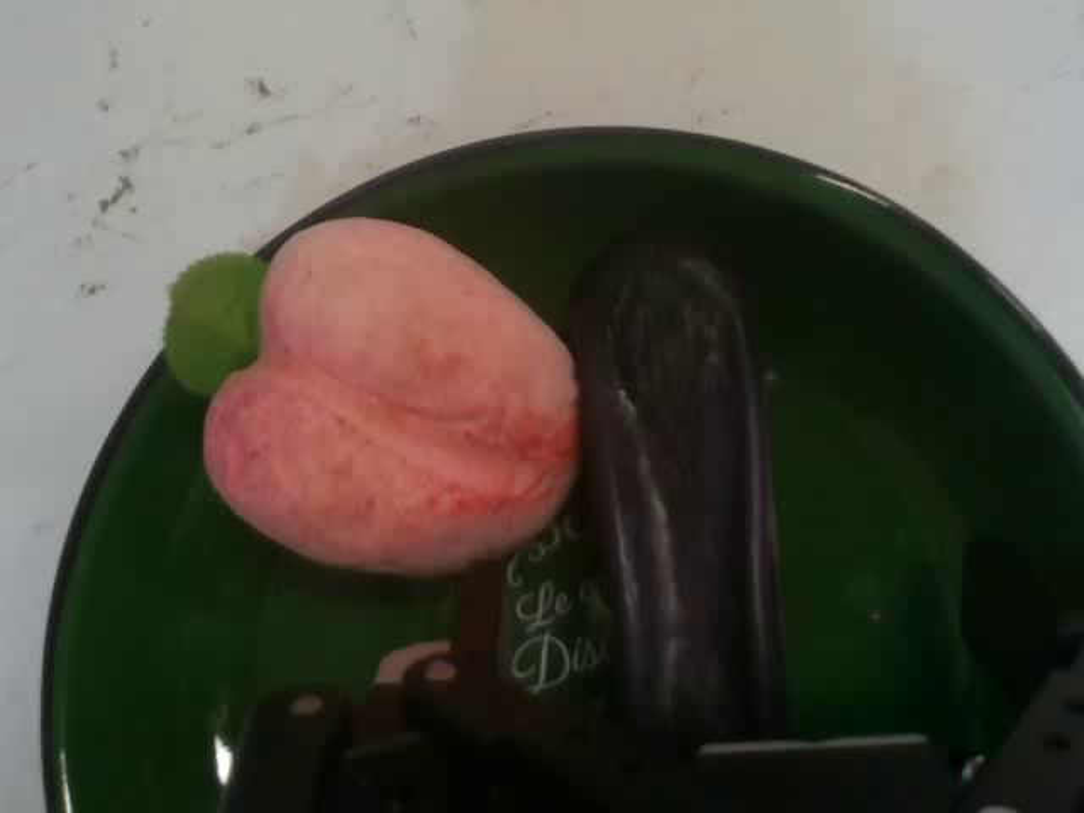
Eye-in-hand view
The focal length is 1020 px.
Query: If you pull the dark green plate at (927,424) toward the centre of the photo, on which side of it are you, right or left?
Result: left
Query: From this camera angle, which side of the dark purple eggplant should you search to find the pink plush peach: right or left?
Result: left
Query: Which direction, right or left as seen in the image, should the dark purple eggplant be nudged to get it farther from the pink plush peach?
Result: right
